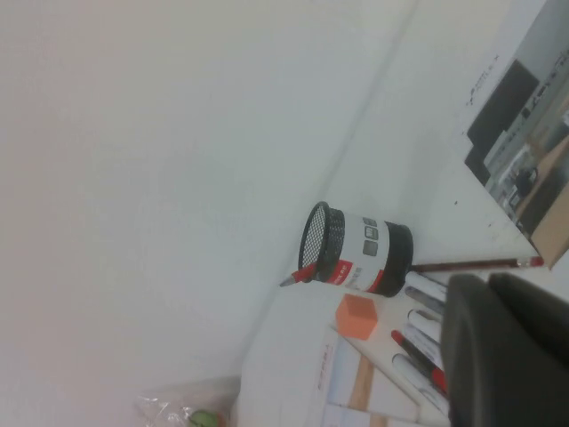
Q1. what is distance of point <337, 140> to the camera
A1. 93.1 centimeters

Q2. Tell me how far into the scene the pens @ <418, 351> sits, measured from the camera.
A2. 50.3 centimeters

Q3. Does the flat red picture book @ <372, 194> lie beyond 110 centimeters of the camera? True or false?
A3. no flat red picture book visible

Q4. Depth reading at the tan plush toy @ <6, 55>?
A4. tan plush toy not found

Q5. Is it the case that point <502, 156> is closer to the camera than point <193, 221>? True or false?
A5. true

